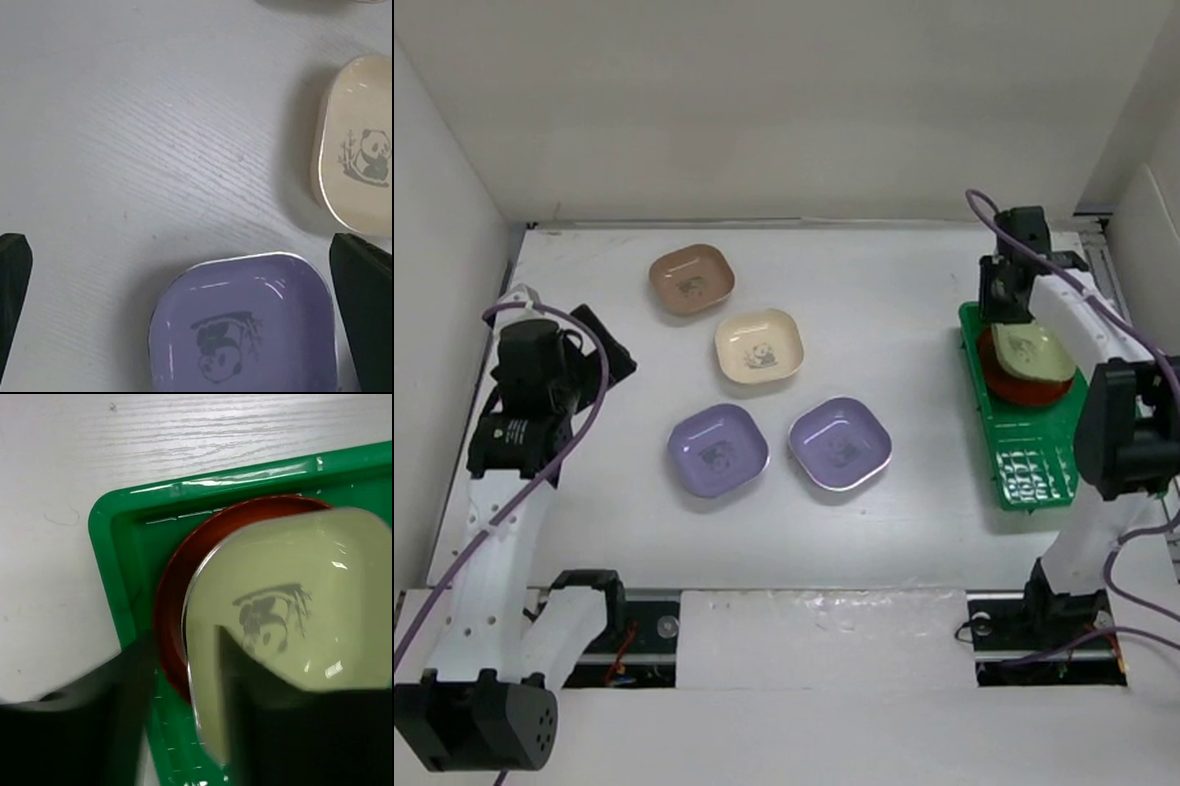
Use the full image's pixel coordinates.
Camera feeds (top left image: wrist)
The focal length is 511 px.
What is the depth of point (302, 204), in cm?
40.9
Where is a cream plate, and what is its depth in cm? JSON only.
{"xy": [386, 149], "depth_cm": 44.4}
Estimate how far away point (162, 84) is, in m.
0.367
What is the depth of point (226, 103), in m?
0.386
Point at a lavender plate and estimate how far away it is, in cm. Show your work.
Pixel: (246, 364)
Edge pixels: (151, 372), (337, 357)
Span in the image = sqrt((337 - 151)^2 + (372 - 357)^2) = 187 px
Real span: about 14.0 cm
Depth = focal length * real span / span in the image = 511 * 14.0 / 187 = 38.3 cm
